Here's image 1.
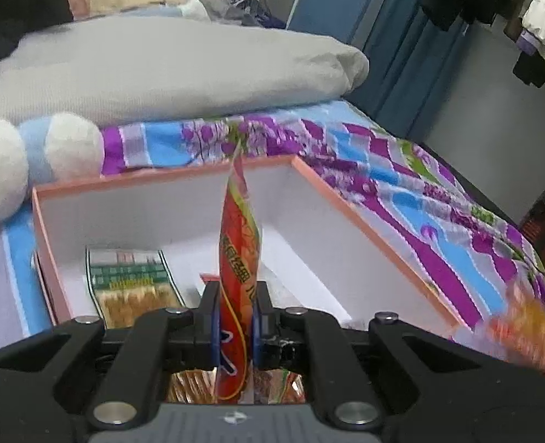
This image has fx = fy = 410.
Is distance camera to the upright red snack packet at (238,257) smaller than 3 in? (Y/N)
N

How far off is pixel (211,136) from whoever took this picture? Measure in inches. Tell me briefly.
Roughly 25.9 in.

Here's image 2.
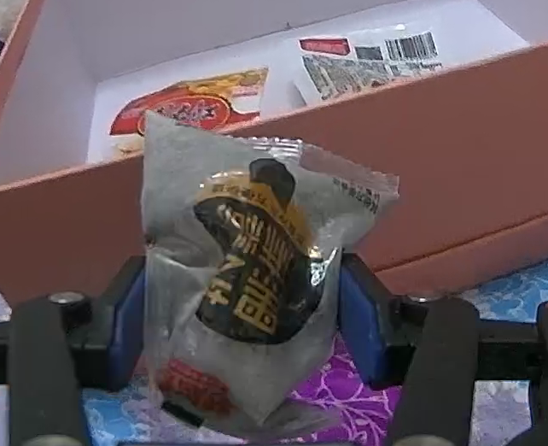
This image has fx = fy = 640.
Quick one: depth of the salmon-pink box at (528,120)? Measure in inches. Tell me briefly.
That's 9.2 in.

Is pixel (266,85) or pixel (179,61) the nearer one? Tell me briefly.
Pixel (266,85) is closer.

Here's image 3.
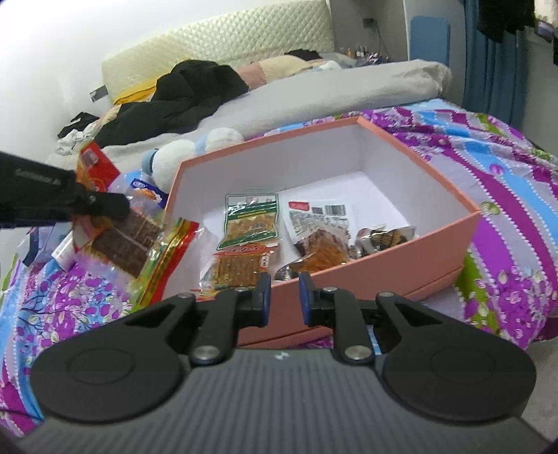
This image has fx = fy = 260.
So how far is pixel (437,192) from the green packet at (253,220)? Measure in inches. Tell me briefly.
About 11.6 in, straight-line.

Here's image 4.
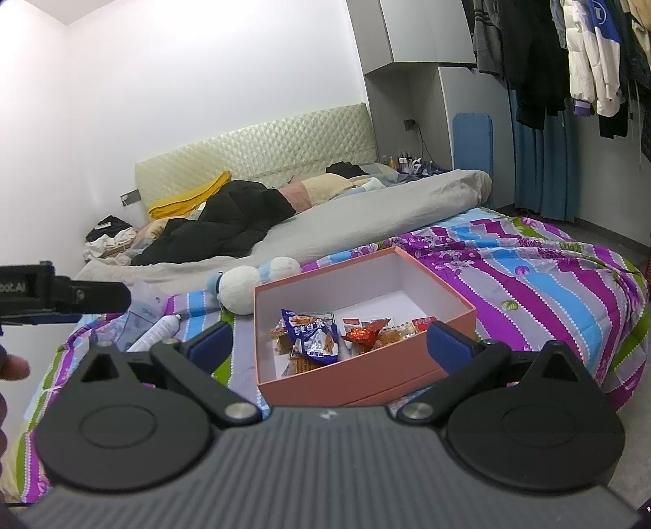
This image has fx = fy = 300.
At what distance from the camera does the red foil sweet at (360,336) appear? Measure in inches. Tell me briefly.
About 19.4 in from the camera.

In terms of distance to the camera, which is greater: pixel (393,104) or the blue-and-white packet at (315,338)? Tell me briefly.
That's pixel (393,104).

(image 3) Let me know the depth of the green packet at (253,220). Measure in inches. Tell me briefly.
Somewhere near 17.5 in.

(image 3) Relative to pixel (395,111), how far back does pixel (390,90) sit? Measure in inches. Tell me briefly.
About 4.4 in further away.

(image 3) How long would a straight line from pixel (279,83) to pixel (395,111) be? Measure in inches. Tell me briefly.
Estimated: 19.6 in.

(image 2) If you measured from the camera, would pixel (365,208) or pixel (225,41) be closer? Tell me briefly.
Closer: pixel (365,208)

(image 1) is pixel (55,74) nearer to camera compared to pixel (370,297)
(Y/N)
N

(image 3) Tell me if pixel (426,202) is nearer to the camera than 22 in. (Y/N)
Y

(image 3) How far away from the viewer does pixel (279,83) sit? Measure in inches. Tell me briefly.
The depth is 36.5 in.

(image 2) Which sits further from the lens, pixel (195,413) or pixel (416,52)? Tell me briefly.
Probably pixel (416,52).

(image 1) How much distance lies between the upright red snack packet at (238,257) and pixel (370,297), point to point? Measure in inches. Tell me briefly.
~15.6 in

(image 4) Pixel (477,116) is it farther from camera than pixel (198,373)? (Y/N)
Y

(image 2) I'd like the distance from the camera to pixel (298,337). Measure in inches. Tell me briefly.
Looks like 5.2 in.

